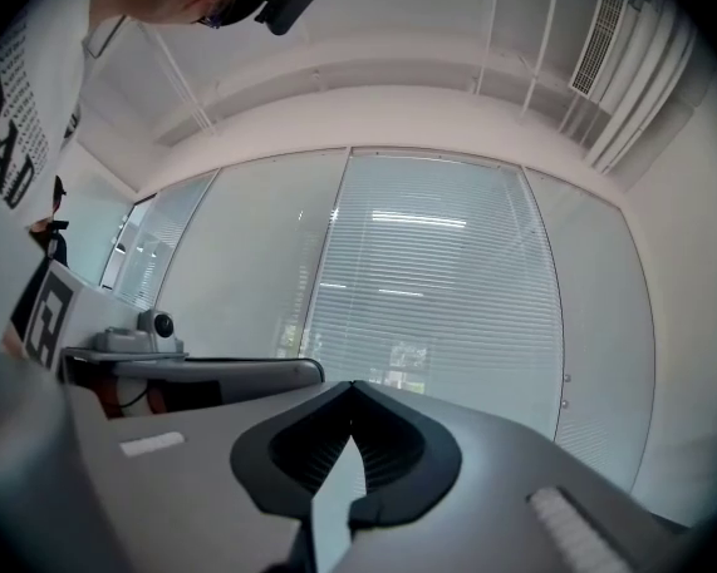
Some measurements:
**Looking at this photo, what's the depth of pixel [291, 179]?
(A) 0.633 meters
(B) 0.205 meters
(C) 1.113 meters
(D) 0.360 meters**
C

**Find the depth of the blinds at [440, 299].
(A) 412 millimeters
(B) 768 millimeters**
B

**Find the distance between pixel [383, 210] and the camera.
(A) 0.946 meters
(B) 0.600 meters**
A

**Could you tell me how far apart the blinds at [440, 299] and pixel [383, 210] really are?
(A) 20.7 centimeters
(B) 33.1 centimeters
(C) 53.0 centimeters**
C

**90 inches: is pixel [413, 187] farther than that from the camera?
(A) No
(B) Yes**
A

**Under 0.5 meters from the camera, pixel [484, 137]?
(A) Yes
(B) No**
B

